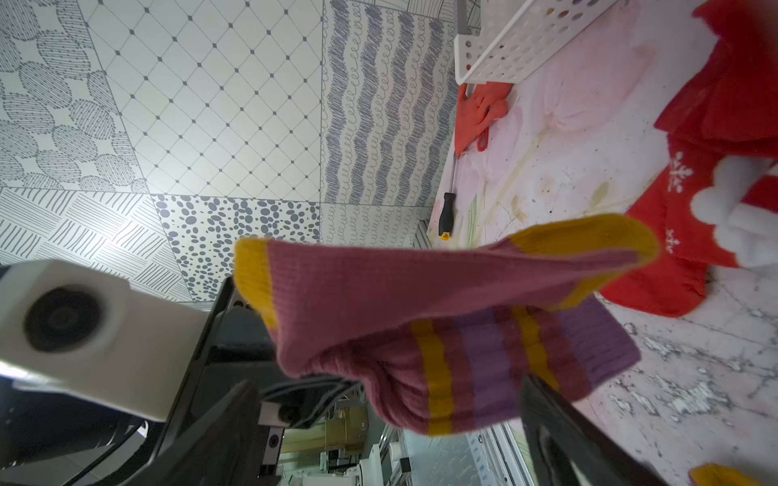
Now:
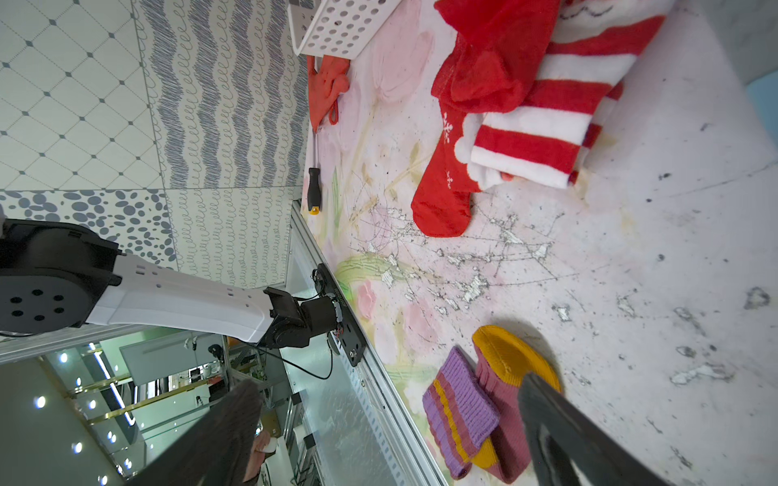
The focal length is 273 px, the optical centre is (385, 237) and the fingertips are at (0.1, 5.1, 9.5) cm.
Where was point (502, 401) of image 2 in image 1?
out of view
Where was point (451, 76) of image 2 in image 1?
[701, 103]
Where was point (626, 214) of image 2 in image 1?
out of view
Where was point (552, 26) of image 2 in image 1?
out of view
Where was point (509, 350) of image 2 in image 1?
out of view
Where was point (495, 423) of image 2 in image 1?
out of view
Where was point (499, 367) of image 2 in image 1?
out of view
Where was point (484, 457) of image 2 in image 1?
out of view
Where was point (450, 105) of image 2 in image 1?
[693, 142]
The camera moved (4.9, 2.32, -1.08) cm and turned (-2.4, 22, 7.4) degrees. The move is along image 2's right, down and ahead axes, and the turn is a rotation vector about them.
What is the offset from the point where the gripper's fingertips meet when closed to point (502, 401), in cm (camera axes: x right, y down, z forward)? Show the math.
Same point in image 1: out of view, so can't triangulate
Depth by eye ≈ 24.5 cm
Right of the camera ≈ 10.6 cm
Down from the camera ≈ 13.8 cm
From the fingertips = (right, down, depth) − fingertips = (10.6, 13.8, 24.5) − (0.1, 5.1, 9.5) = (10.5, 8.7, 15.0) cm
Would the fingertips close on that exact spot? no
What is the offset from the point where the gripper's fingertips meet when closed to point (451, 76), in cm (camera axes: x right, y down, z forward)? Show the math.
Same point in image 1: (701, 103)
Lens distortion: small
Without the rotation = (701, 103) rotated by (2.4, -22, -7.4) degrees = (515, 101)
Shift in x = 515 − 451 = 64 px
Pixels from centre = 515 − 385 = 130 px
Depth = (focal length × move right − pixels from centre × move ahead) ÷ shift = (273 × 4.9 − 130 × (-1.08)) ÷ 64 = (1337.7 − (-140.4)) ÷ 64 = 1478.1 ÷ 64 = 23.1 cm
Right of the camera ≈ 5.6 cm
Down from the camera ≈ -12.8 cm
From the fingertips = (right, down, depth) − fingertips = (5.6, -12.8, 23.1) − (0.1, 5.1, 9.5) = (5.5, -17.9, 13.6) cm
Would the fingertips close on that exact spot? no
